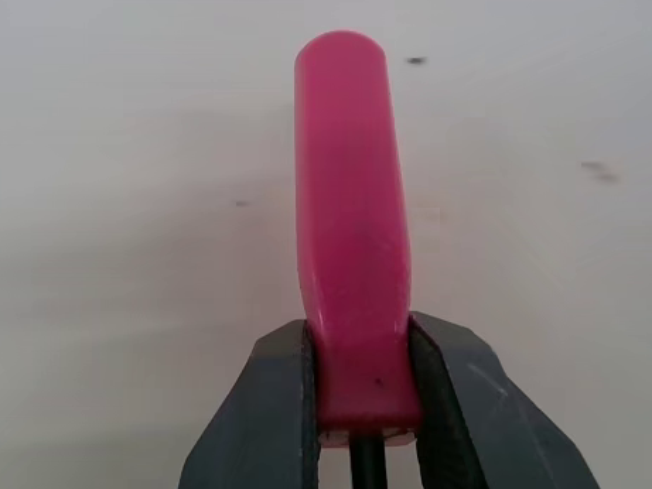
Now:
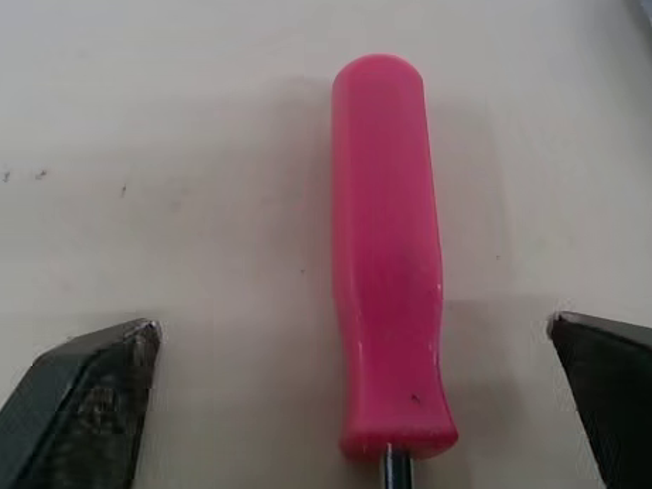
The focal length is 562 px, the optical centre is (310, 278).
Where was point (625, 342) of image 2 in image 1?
on the gripper
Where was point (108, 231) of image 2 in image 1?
out of view
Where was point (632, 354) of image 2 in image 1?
on the gripper
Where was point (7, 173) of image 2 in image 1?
out of view
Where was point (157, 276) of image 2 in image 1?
out of view
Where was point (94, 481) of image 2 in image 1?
on the gripper
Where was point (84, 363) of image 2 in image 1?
on the gripper
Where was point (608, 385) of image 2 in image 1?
on the gripper
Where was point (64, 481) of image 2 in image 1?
on the gripper
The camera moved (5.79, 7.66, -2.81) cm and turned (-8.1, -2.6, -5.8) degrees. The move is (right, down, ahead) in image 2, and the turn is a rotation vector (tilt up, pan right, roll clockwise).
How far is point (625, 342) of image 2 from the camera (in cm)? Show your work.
Match in image 1: it moves with the camera, so can't triangulate
Depth by eye ≈ 7.7 cm
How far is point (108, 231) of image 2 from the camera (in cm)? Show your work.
Match in image 1: out of view, so can't triangulate
Depth by eye ≈ 10.9 cm
